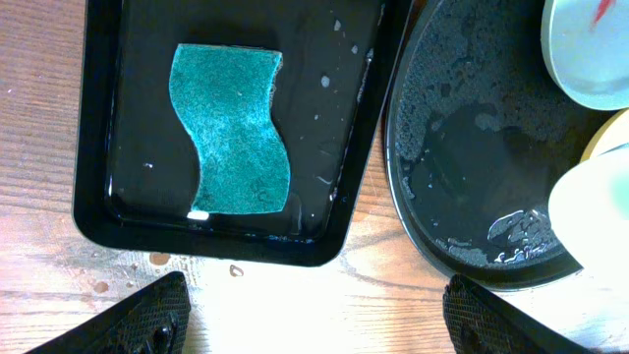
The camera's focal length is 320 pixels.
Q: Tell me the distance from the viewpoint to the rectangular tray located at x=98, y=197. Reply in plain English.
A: Seen from the camera, the rectangular tray located at x=98, y=197 lies at a depth of 224 millimeters.
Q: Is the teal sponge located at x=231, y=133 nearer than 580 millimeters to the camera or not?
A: Yes
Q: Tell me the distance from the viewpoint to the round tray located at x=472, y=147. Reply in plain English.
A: Measured from the camera, the round tray located at x=472, y=147 is 302 millimeters away.
